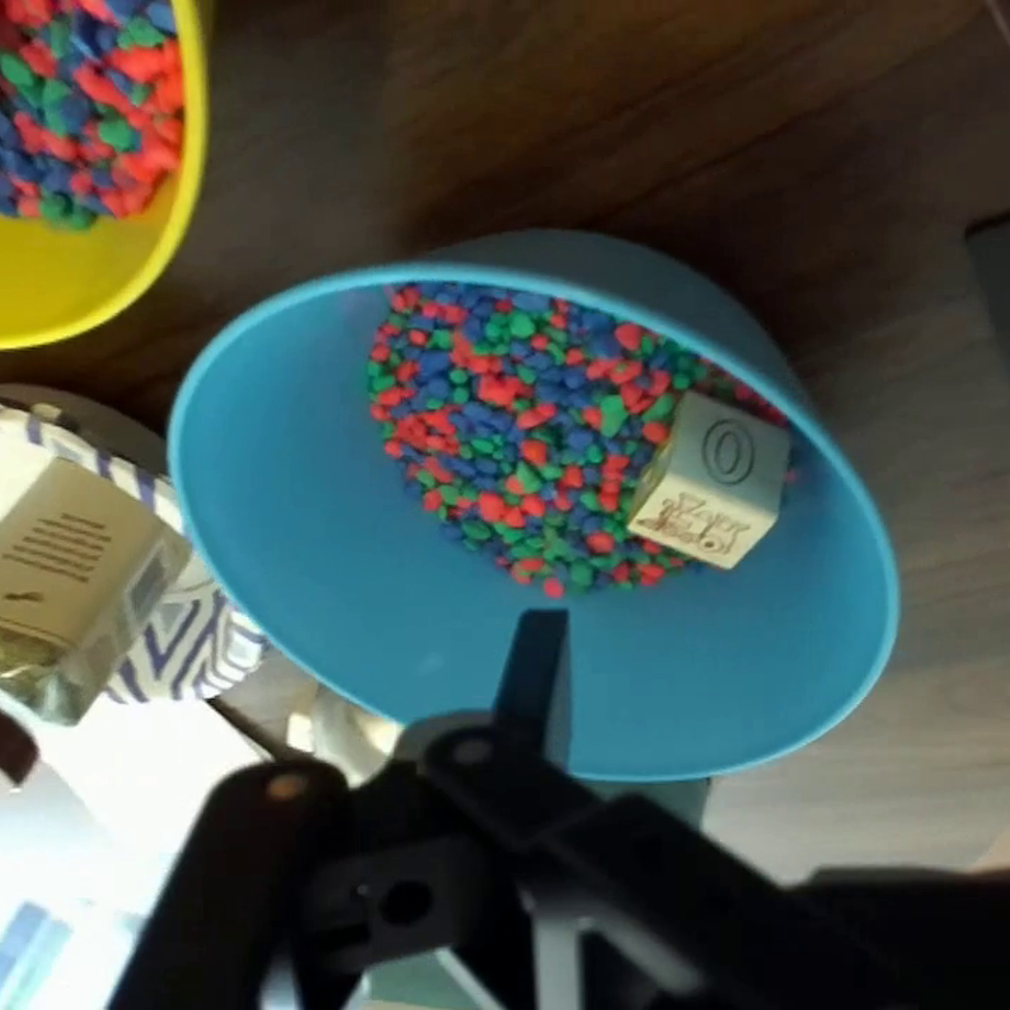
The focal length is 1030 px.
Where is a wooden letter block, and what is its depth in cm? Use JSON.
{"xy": [713, 483], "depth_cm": 24.8}
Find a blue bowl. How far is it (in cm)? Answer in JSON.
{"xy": [296, 463], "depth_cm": 27.4}
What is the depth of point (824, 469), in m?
0.26
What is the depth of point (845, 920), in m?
0.08
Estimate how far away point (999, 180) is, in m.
0.22
